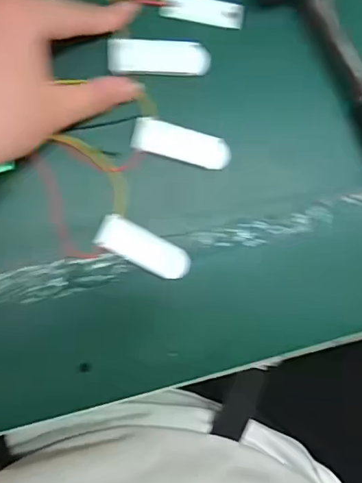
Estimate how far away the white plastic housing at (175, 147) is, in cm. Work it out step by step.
Edge pixels: (133, 131), (230, 157)
Real size ≈ 6.4 cm
Size in pixels = √((230 − 133)² + (157 − 131)²) = 100 px
Focal length ≈ 480 px
Depth = focal length × real size ÷ size in pixels = 480 × 6.4 ÷ 100 = 30.7 cm
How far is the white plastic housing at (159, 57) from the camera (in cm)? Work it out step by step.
Edge pixels: (107, 56), (211, 59)
Real size ≈ 6.7 cm
Size in pixels = √((211 − 107)² + (59 − 56)²) = 104 px
Depth = focal length × real size ÷ size in pixels = 480 × 6.7 ÷ 104 = 30.9 cm
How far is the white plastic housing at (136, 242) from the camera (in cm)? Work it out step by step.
Edge pixels: (99, 227), (188, 271)
Real size ≈ 6.3 cm
Size in pixels = √((188 − 99)² + (271 − 227)²) = 99 px
Depth = focal length × real size ÷ size in pixels = 480 × 6.3 ÷ 99 = 30.5 cm
